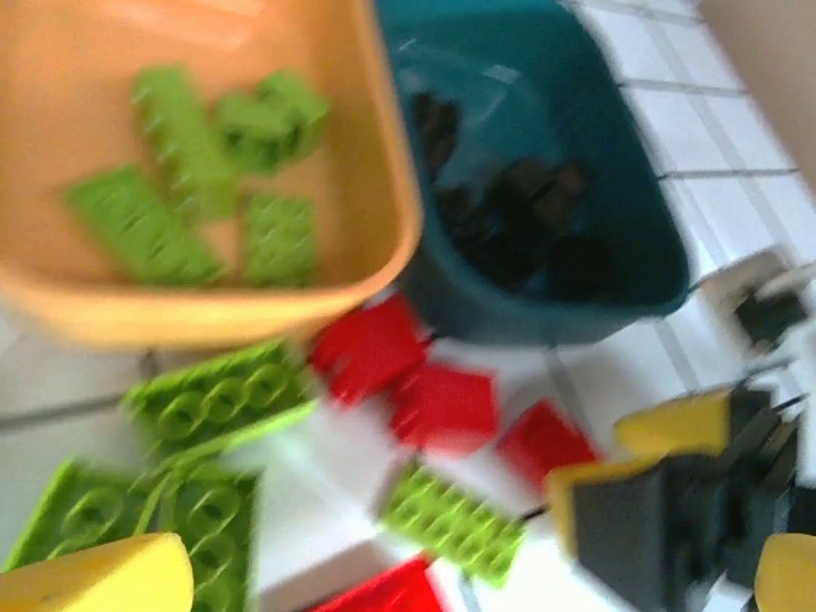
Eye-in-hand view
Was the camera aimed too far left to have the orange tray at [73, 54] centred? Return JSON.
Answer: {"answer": "no"}
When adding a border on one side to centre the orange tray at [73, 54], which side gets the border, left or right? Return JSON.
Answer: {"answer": "left"}
